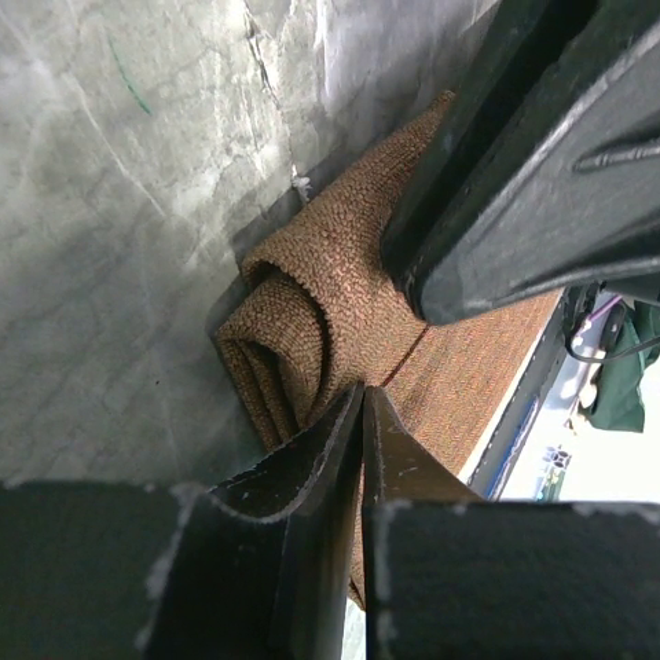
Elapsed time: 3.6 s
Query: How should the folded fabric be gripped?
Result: Pinch a raised fold gently between the fingers and lift slowly so it doesn't slip.
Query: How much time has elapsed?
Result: 3.6 s
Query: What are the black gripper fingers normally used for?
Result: Grasping and holding objects
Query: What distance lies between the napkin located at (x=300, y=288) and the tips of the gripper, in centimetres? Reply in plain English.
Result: About 5.5 centimeters from the napkin located at (x=300, y=288).
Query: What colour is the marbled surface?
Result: Grey
